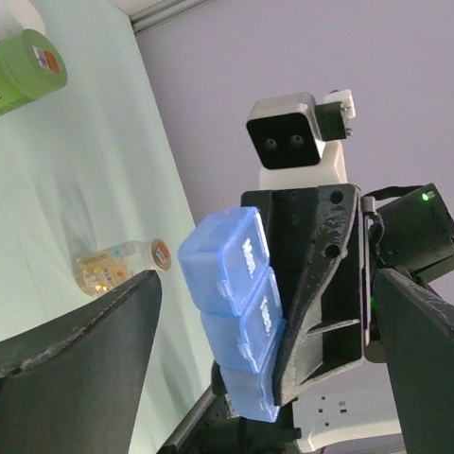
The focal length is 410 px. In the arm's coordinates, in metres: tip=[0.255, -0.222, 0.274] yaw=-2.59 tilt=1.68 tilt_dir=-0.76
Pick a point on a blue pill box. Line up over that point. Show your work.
Blue pill box: pixel (223, 253)
Spot straight below the gripper: (250, 285)
Gap right in the image ≈ -0.021 m
Gap up in the image ≈ -0.005 m (measured in the arm's xy plane; from this camera angle, the point appears above the landing spot)
Image right, in the arm's axes = (cos(yaw), sin(yaw)) = (cos(-2.59), sin(-2.59)) = (-0.852, -0.524)
Image up, in the arm's axes = (-sin(yaw), cos(yaw)) = (0.524, -0.852)
Move = gap right × image right + gap up × image up = -0.021 × (-0.852, -0.524) + (-0.005) × (0.524, -0.852) = (0.015, 0.015) m
Goal = tip + move = (0.255, -0.222) + (0.015, 0.015) = (0.270, -0.207) m
Length of the move = √(0.015² + 0.015²) = 0.021 m
Lined up to begin with (within 0.02 m)? 0.021 ≥ 0.02, so no
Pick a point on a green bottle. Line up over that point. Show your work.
Green bottle: pixel (11, 73)
Spot straight below the gripper: (250, 285)
Gap right in the image ≈ -0.100 m
Gap up in the image ≈ 0.220 m
Image right, in the arm's axes = (cos(yaw), sin(yaw)) = (cos(-2.59), sin(-2.59)) = (-0.852, -0.524)
Image up, in the arm's axes = (-sin(yaw), cos(yaw)) = (0.524, -0.852)
Move = gap right × image right + gap up × image up = -0.100 × (-0.852, -0.524) + 0.220 × (0.524, -0.852) = (0.200, -0.135) m
Goal = tip + move = (0.255, -0.222) + (0.200, -0.135) = (0.455, -0.357) m
Length of the move = √(0.200² + (-0.135)²) = 0.241 m
Lined up to begin with (within 0.02 m)? 0.241 ≥ 0.02, so no
